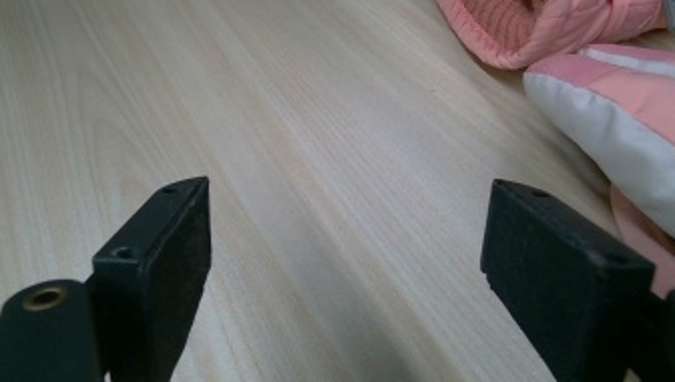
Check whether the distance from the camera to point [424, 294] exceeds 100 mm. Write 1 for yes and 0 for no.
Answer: 1
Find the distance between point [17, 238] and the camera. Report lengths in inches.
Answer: approximately 6.6 in
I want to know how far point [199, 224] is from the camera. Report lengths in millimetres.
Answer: approximately 89 mm
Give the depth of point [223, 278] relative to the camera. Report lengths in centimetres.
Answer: approximately 15.3 cm
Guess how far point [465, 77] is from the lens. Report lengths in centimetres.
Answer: approximately 18.9 cm
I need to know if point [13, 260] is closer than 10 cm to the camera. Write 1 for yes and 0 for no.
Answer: 0
